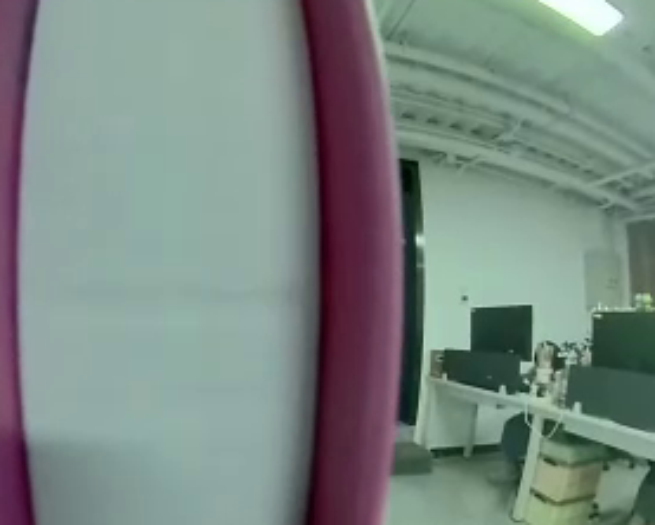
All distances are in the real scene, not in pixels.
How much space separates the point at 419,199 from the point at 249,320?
3.61 metres

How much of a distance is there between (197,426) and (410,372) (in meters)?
3.38

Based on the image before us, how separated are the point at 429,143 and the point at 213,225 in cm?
349.0

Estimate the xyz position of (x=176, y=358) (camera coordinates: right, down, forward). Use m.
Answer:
(-0.018, 0.012, 0.040)

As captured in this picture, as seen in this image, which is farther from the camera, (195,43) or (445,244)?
(445,244)

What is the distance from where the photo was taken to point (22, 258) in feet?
0.11

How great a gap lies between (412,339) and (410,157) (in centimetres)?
162.7

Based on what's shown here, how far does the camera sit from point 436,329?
328.9 centimetres

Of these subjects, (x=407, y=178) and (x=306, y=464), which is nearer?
(x=306, y=464)

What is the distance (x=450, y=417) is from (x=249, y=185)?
11.641ft

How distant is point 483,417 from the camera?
3.23 m

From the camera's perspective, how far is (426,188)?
139.41 inches

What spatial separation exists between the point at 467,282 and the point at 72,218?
3.66m

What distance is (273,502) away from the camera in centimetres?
4.3

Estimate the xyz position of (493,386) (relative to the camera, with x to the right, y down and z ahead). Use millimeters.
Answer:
(1191, 787, 2524)

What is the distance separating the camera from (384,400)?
45 mm

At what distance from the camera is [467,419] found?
125.29 inches

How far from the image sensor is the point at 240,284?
0.148ft

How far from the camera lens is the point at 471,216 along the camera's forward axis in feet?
11.86

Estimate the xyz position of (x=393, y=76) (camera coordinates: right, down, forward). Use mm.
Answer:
(476, -1180, 2421)

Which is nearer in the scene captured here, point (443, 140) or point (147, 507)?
point (147, 507)
